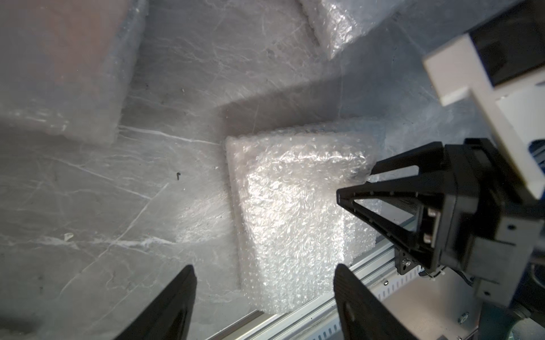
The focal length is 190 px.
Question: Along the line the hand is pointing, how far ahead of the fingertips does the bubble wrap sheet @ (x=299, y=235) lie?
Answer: 0.081 m

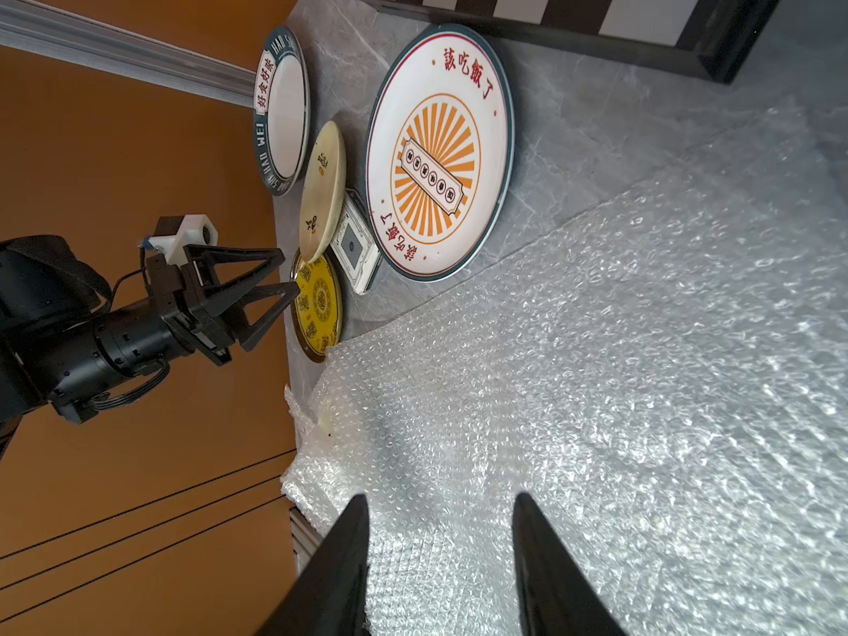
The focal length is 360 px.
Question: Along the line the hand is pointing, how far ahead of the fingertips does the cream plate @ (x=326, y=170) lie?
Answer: 0.375 m

